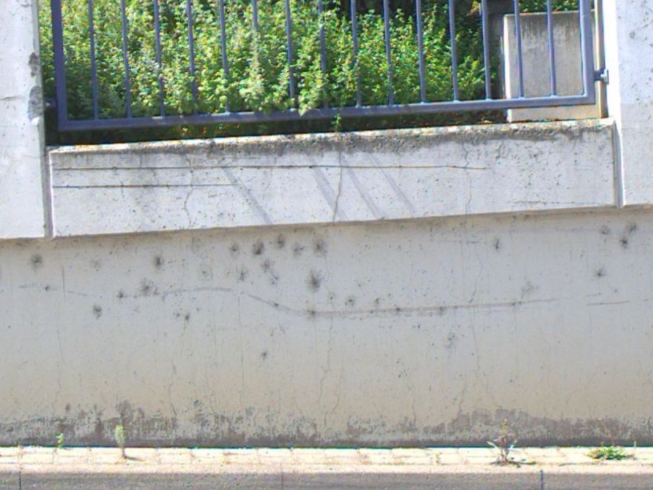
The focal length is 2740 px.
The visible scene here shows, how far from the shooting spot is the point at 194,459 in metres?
10.8

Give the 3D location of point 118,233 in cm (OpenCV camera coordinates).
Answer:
(-82, -5, 1075)

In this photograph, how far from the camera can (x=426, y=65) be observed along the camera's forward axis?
1113 cm

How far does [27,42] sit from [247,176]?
1009 millimetres

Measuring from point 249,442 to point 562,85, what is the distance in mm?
1915

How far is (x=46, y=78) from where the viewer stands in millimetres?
10668

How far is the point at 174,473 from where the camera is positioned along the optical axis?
10623mm

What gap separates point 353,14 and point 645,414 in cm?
218

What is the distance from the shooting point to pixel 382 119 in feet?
35.9

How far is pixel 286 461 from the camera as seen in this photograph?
10.8 metres

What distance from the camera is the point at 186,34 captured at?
38.8 feet

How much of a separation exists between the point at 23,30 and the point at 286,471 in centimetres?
199

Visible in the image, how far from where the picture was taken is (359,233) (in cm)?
1083

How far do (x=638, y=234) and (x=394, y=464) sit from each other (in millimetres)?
1340

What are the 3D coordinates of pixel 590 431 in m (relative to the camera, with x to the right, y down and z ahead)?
(1.05, 0.74, 11.04)

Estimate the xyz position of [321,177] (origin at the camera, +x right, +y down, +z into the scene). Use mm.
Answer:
(-20, -266, 10815)

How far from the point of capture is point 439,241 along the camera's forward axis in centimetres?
1093

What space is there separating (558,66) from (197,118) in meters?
1.49
